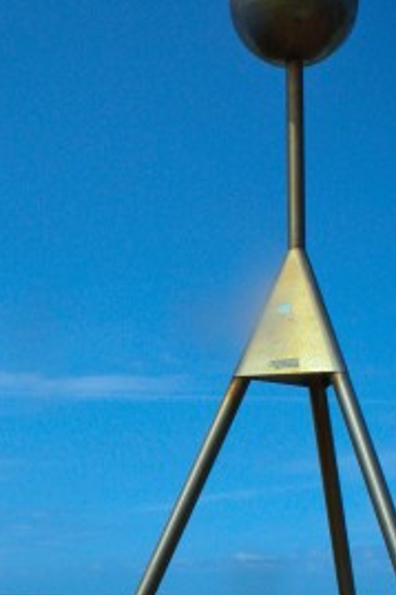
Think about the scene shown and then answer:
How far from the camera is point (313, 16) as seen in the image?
6015 millimetres

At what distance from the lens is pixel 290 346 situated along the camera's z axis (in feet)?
18.5

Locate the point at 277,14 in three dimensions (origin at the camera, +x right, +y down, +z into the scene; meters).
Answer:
(0.40, -1.40, 6.03)

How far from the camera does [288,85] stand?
625 cm

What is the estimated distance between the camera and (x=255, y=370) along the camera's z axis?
563 cm

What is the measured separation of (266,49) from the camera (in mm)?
6203

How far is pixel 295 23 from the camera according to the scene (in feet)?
19.8

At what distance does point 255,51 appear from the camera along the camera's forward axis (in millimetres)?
6253

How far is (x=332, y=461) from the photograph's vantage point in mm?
6029

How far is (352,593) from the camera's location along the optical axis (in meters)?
6.05
